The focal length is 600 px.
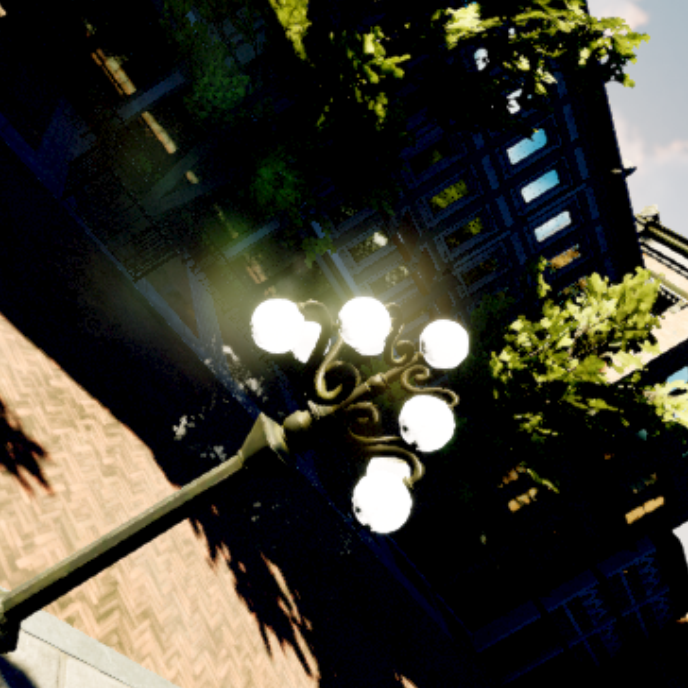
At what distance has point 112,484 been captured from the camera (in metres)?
6.95

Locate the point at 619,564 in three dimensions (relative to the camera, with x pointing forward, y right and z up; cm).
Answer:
(2664, 1162, -927)

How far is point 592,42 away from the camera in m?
11.8

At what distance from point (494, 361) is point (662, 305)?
10690 mm

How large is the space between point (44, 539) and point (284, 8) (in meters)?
7.75

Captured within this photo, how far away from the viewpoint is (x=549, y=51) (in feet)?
38.0

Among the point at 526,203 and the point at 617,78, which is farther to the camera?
the point at 526,203

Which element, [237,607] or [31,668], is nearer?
[31,668]

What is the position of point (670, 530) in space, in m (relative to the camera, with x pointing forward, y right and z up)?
(26.63, 13.77, -7.82)

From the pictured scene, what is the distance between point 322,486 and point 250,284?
22.9 feet

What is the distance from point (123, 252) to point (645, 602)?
28570 millimetres

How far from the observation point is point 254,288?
1958 centimetres

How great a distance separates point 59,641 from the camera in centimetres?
470

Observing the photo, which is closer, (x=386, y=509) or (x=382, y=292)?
(x=386, y=509)

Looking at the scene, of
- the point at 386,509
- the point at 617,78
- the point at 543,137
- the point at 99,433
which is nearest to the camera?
the point at 386,509

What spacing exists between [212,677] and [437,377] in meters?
18.4

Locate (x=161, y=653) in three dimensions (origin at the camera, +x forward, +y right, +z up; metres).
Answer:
(6.11, -1.82, -3.06)

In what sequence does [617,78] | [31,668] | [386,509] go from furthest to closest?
[617,78] → [31,668] → [386,509]

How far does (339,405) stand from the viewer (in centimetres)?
308

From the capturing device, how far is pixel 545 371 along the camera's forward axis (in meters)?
15.6

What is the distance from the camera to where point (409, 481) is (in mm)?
2605

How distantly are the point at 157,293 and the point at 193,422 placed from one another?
3228mm

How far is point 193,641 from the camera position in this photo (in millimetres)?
6764
